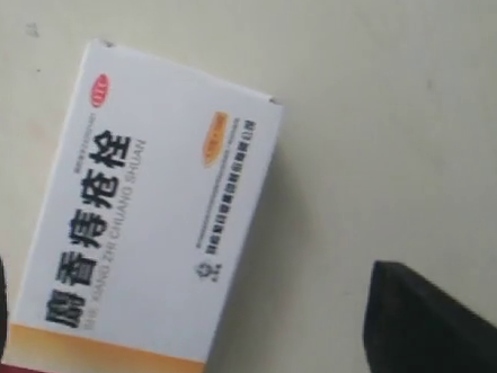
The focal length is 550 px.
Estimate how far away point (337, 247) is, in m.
0.201
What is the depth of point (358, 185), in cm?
19.8
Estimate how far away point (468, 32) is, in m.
0.197
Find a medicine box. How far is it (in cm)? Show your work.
Location: (151, 266)
Opposite edges: (35, 236), (227, 291)
Apparent span = sqrt((227 - 35)^2 + (291 - 236)^2) = 200 px
Real span: about 5.7 cm
Depth = focal length * real span / apparent span = 550 * 5.7 / 200 = 15.7 cm
